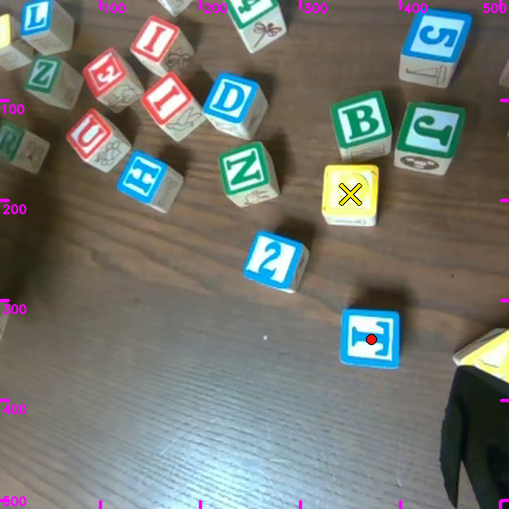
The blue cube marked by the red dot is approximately 0.03 metres in width.
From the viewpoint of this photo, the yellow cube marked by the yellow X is 0.26 metres away.
